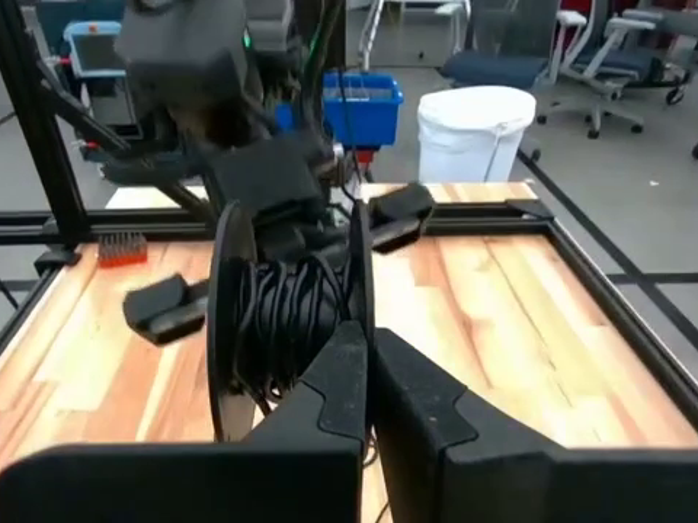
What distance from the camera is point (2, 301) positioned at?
1648mm

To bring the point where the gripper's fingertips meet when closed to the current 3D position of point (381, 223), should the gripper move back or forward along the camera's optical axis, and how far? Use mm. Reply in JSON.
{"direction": "forward", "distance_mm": 169}

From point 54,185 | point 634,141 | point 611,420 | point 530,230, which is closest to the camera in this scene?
point 611,420

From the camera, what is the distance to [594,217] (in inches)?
91.83

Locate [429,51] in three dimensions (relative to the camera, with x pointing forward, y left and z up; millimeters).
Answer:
(4449, -747, 1966)

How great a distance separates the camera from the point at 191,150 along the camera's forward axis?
0.265m

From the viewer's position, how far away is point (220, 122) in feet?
0.827

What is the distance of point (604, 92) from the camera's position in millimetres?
3264

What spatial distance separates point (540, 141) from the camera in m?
3.102

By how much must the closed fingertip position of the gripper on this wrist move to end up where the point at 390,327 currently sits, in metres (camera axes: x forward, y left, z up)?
(0.459, -0.044, -0.060)

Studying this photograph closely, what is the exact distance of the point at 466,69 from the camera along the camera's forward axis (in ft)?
8.229

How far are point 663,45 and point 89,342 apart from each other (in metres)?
4.212

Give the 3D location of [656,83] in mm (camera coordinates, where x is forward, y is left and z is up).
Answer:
(3615, -2285, 1327)

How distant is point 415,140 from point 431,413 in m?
2.951

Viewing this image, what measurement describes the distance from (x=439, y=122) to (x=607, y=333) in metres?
1.294

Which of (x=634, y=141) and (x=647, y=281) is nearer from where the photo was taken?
(x=647, y=281)

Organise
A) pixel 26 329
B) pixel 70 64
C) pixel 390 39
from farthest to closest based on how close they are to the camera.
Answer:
pixel 390 39, pixel 70 64, pixel 26 329

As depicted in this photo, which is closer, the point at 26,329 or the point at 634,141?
the point at 26,329

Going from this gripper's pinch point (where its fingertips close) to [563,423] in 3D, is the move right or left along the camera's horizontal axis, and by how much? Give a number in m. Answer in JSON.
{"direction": "right", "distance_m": 0.203}

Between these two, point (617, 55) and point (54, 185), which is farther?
point (617, 55)

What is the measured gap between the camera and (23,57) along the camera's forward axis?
538mm

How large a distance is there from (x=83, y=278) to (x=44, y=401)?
210 millimetres

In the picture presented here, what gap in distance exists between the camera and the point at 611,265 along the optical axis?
201.2 cm

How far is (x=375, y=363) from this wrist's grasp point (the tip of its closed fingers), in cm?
2.1

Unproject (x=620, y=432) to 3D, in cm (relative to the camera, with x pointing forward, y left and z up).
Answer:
(46.1, -25.9, -16.4)

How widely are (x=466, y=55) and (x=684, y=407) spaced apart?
8.314 feet

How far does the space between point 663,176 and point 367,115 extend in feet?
6.004
